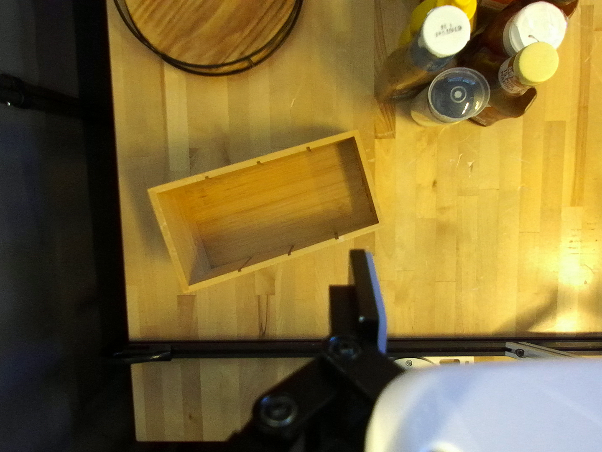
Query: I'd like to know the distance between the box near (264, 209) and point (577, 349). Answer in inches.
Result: around 18.5 in
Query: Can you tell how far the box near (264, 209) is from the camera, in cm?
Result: around 60.4 cm
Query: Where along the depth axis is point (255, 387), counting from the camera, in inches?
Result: around 25.3 in
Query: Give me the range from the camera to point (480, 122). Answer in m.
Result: around 0.570 m
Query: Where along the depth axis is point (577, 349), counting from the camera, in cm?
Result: around 58.8 cm
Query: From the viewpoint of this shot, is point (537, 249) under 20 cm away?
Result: no
